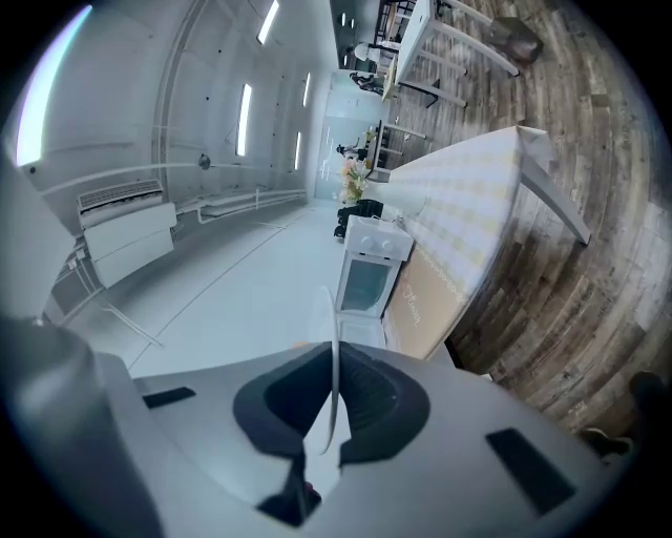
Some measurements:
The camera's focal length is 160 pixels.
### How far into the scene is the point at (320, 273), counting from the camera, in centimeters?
roughly 169.3 cm

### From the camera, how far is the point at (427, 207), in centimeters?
roughly 49.3 cm

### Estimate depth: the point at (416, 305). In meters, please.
roughly 0.487 m

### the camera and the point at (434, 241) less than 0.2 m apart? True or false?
false

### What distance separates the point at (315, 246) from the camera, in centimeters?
roughly 233.1 cm

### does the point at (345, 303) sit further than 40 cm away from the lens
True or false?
true

